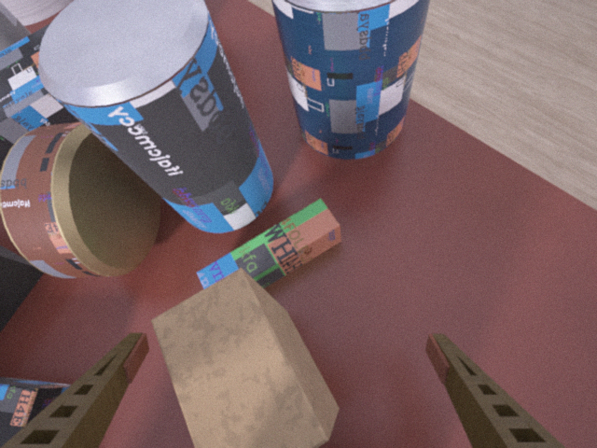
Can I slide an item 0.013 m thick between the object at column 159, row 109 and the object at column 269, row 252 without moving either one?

Yes

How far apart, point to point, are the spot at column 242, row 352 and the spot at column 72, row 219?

0.107 m

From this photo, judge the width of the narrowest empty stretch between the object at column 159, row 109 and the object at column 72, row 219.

0.010 m

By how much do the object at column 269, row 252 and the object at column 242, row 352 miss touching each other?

0.018 m

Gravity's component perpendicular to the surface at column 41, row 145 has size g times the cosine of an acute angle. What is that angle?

11°

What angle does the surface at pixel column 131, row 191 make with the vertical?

0°

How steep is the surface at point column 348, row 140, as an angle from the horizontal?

90°

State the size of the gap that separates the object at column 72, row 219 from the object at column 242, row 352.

0.066 m

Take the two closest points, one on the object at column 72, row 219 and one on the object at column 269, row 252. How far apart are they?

0.040 m

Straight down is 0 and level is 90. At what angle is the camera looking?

25°

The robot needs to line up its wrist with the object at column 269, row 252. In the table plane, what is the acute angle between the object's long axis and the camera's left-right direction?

30°

